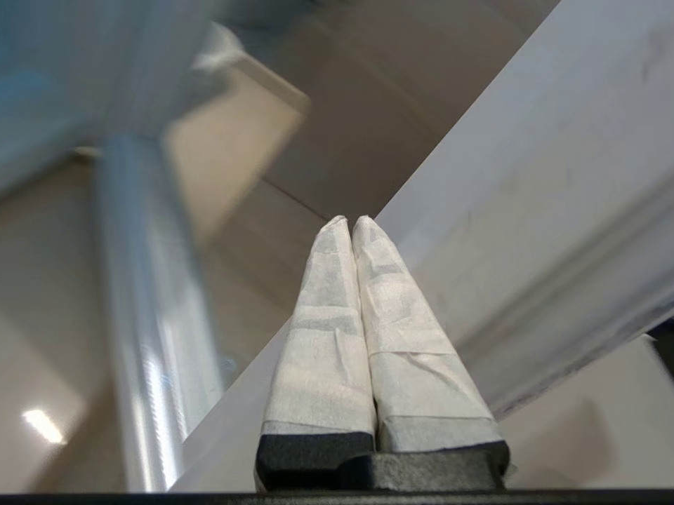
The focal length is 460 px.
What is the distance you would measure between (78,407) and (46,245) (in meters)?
0.134

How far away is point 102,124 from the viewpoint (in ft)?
1.282

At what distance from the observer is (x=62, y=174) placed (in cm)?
38.9

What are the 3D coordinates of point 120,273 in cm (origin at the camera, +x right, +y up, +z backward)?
(-17.3, -1.7, -35.4)

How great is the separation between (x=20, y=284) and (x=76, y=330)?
0.050 metres

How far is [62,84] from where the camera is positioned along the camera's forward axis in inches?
14.51

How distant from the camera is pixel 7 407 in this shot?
0.814 feet

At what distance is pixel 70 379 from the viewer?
0.918 ft

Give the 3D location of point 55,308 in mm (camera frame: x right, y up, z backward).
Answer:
(-196, -39, -305)

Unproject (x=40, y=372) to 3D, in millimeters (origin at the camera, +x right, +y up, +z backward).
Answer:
(-185, -75, -271)

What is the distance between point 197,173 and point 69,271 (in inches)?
8.62

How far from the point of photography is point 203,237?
0.443 metres

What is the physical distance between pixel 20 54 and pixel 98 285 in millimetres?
205

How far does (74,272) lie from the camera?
0.333m

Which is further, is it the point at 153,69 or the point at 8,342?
the point at 153,69

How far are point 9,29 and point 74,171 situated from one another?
0.119 meters

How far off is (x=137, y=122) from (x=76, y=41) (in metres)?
0.076

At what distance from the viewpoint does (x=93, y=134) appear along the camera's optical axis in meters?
0.389

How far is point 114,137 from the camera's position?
40.2cm
